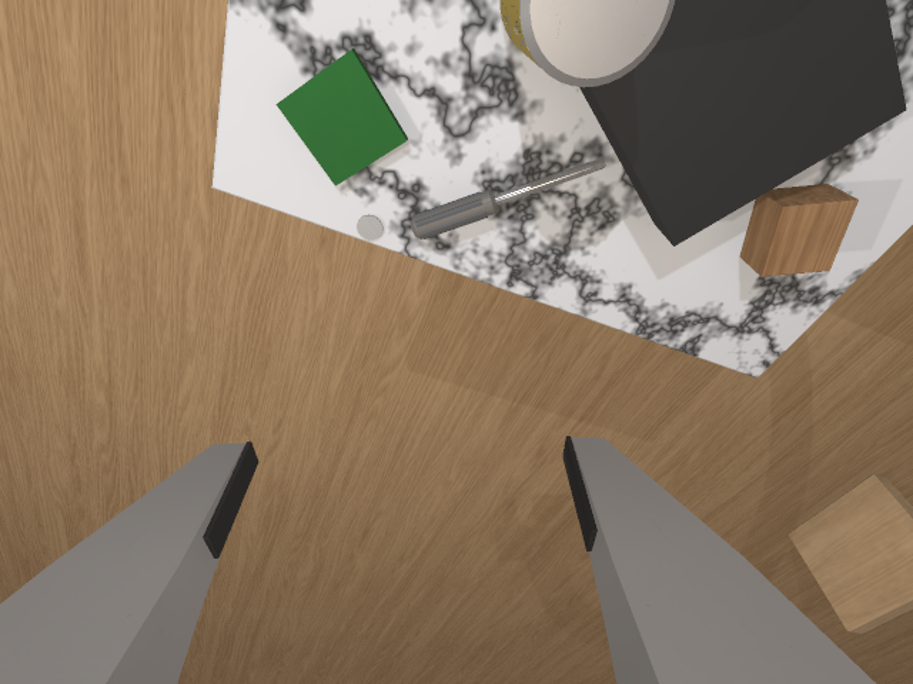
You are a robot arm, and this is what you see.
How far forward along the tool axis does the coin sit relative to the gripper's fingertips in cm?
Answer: 29.3 cm
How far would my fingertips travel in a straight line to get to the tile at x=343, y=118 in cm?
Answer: 29.2 cm
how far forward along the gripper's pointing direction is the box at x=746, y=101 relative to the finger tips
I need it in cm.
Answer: 24.5 cm
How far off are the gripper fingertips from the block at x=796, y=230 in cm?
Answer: 36.9 cm
